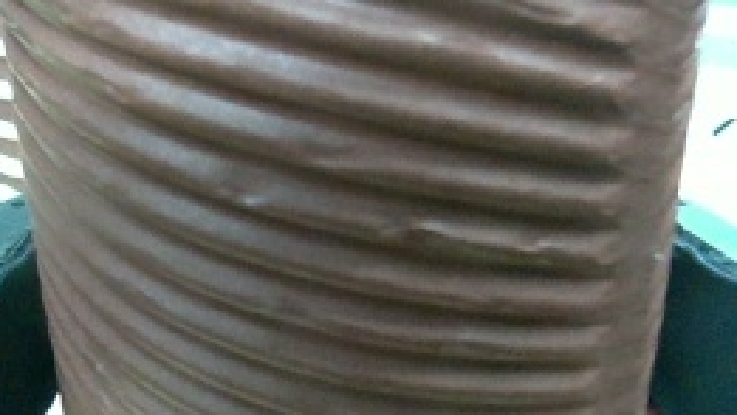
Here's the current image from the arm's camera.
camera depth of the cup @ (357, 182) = 45mm.
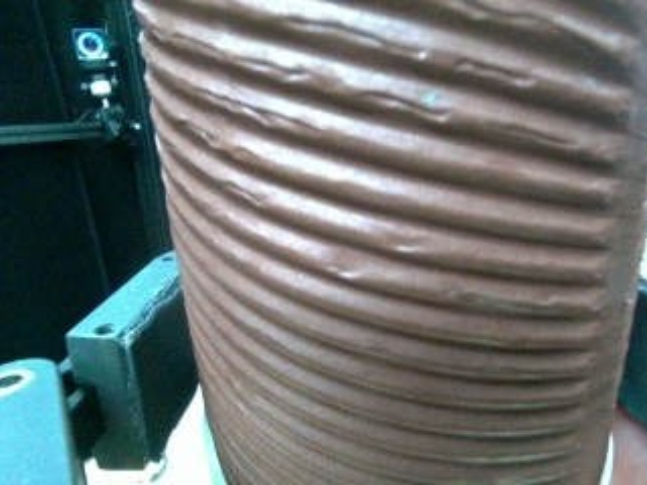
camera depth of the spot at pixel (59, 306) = 1170mm.
